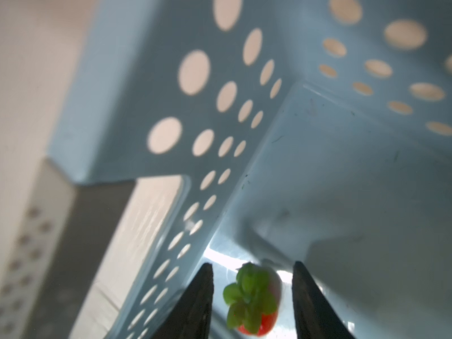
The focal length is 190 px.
The gap between the jaw tips and the strawberry at (251, 295) is about 0.014 m.
